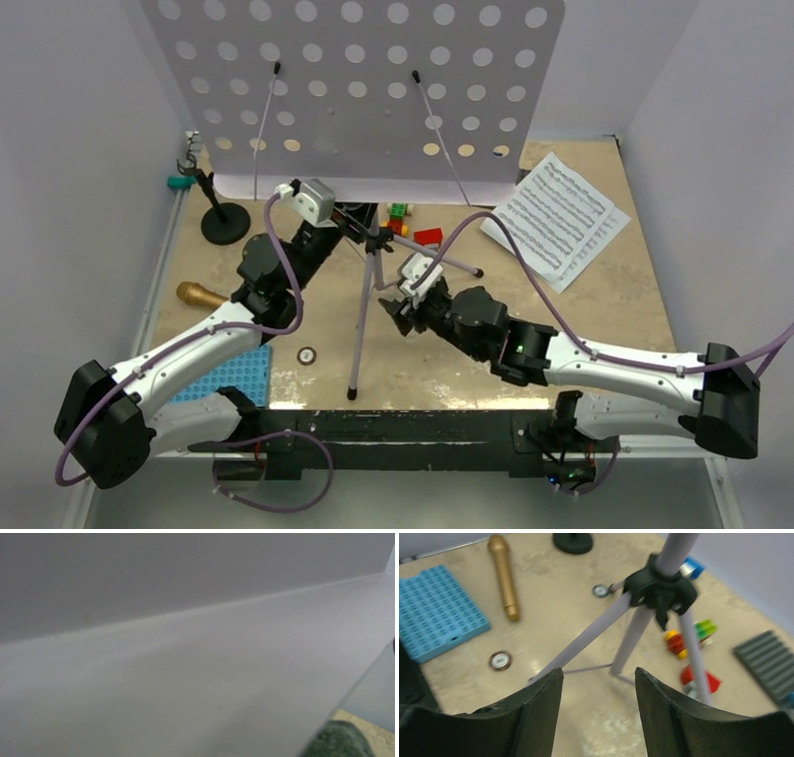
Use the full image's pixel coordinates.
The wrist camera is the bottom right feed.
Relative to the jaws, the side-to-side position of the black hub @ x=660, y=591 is 5 centimetres right.
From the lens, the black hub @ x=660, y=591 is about 16 centimetres away.
